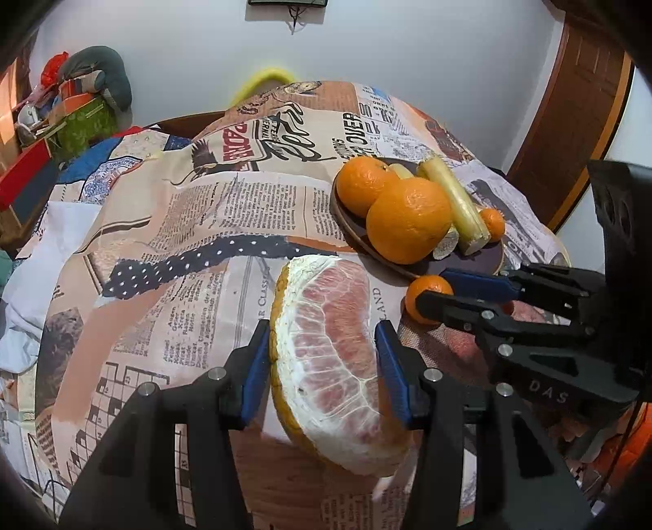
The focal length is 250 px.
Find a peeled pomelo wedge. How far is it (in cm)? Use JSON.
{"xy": [331, 407], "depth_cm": 8.4}
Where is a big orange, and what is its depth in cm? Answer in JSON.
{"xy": [408, 219], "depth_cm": 15.1}
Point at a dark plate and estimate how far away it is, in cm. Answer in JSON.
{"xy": [487, 260], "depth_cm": 21.6}
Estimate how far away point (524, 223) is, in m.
0.328
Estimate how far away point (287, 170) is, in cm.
25.6
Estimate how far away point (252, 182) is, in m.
0.227
